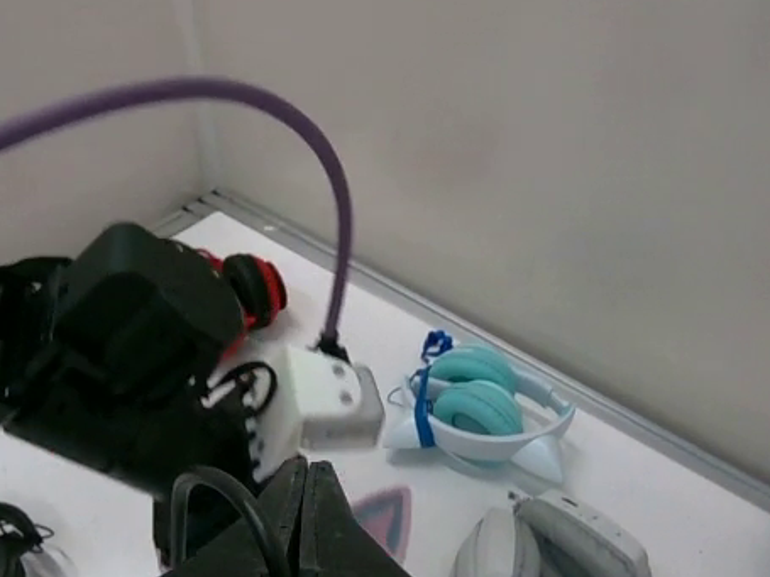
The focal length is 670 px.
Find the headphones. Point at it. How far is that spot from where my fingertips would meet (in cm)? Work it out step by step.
Where the fingertips would meet: at (306, 474), depth ≈ 14.9 cm
Headphones: at (466, 412), depth ≈ 62.8 cm
Ahead = object depth - fingertip depth = 62.8 - 14.9 = 47.9 cm
Right of the fingertips ≈ 13.2 cm
Down from the fingertips ≈ 0.2 cm
Total distance = sqrt(ahead^2 + right^2 + down^2) = sqrt(47.9^2 + 13.2^2 + 0.2^2) = 49.7 cm
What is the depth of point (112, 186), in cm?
90.7
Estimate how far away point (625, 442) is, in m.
0.686
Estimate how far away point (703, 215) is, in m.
0.560
